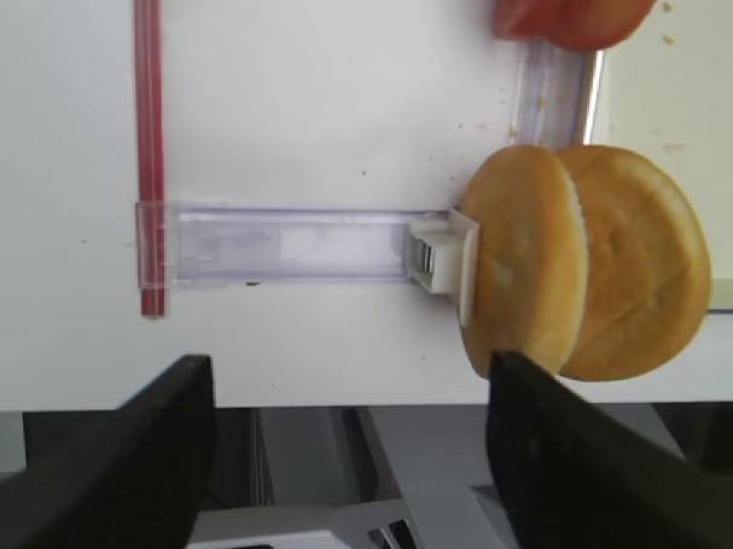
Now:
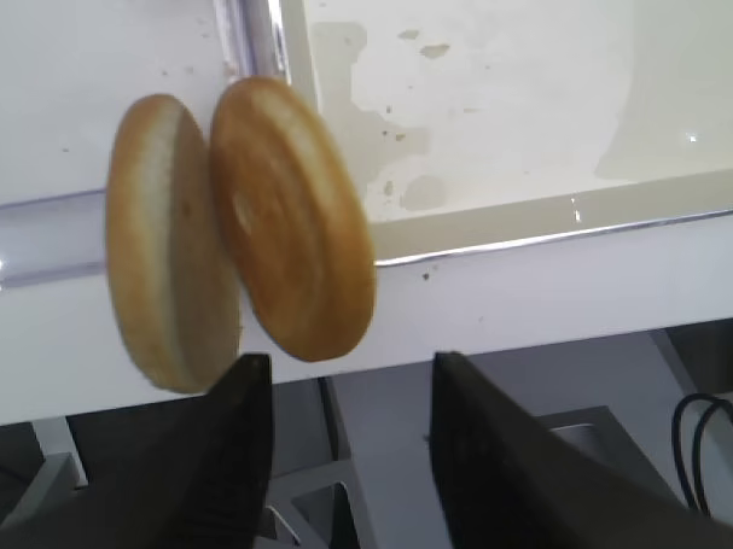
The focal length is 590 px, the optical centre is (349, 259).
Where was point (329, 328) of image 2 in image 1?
[640, 353]
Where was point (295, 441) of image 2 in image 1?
[312, 480]
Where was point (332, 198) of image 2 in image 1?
[697, 249]
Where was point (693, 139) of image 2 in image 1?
out of view
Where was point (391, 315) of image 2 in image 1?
hidden
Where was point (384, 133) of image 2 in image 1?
hidden
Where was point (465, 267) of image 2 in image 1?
hidden
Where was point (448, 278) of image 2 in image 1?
hidden
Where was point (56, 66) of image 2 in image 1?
[380, 103]
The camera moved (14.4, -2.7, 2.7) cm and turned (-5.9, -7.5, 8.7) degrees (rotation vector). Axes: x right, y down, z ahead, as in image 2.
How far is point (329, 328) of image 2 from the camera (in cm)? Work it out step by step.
Match in image 1: (640, 353)
Lens distortion: small
Corrected for the turn = (640, 353) rotated by (5.9, 7.5, -8.7) degrees = (748, 242)
Parallax in x = 748 − 329 = 419 px
Pixels from centre = 748 − 349 = 399 px
Depth = (focal length × move right − pixels from centre × move ahead) / parallax = (590 × 14.4 − 399 × 2.7) / 419 = (8496 − 1077.3) / 419 = 7418.7 / 419 = 17.7 cm
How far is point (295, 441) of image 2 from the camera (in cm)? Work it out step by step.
Match in image 1: (312, 480)
Lens distortion: small
Corrected for the turn = (312, 480) rotated by (5.9, 7.5, -8.7) degrees = (417, 411)
Parallax in x = 417 − 295 = 122 px
Pixels from centre = 417 − 349 = 68 px
Depth = (focal length × move right − pixels from centre × move ahead) / parallax = (590 × 14.4 − 68 × 2.7) / 122 = (8496 − 183.6) / 122 = 8312.4 / 122 = 68.1 cm
